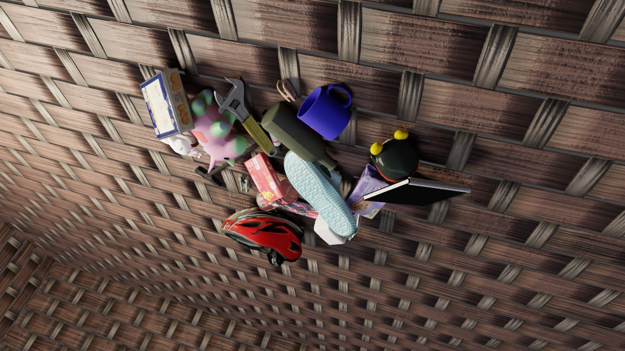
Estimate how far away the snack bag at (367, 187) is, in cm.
113.7
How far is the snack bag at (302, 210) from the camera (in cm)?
136.9
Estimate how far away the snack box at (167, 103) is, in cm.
105.2
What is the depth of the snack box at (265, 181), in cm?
123.0
